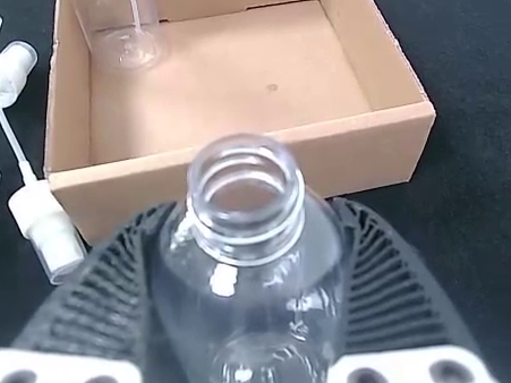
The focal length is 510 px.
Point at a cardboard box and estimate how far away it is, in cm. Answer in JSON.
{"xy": [286, 49], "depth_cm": 28.5}
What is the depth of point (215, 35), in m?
0.29
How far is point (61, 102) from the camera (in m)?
0.22
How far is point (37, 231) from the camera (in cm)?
21.5
